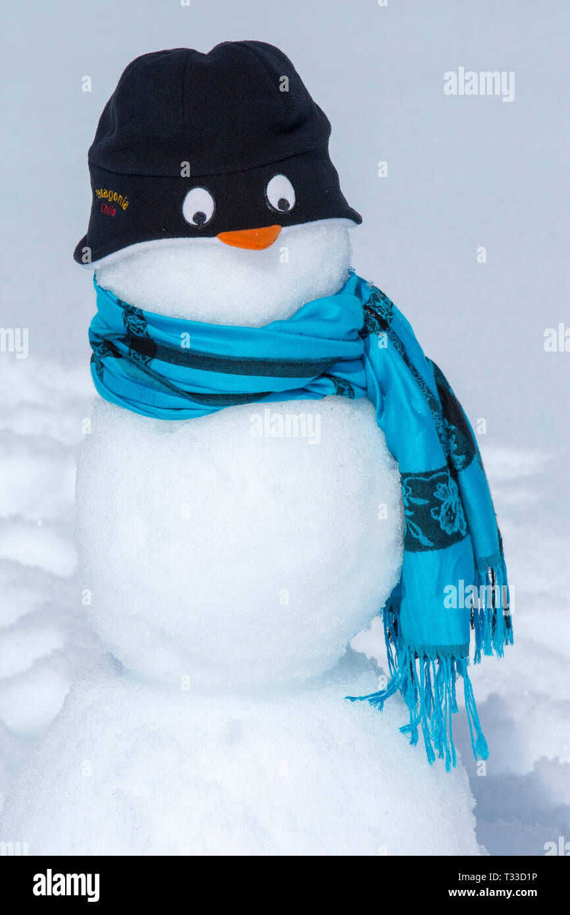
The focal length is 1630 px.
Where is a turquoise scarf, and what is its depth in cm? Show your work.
Position in the image: (411, 431)
Opposite edges: (96, 284), (506, 643)
Size in pixels = √((506 - 96)² + (643 - 284)²) = 545 px
Real size ≈ 49.5 cm
Depth = focal length × real size / size in pixels = 1630 × 49.5 / 545 = 148.0 cm
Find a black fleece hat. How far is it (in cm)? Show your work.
Position in the image: (208, 151)
Opposite edges: (93, 178), (328, 124)
Size in pixels = √((328 - 93)² + (178 - 124)²) = 241 px
Real size ≈ 21.2 cm
Depth = focal length × real size / size in pixels = 1630 × 21.2 / 241 = 143.4 cm
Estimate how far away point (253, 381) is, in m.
1.400
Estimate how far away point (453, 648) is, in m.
1.493
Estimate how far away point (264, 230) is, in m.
1.390
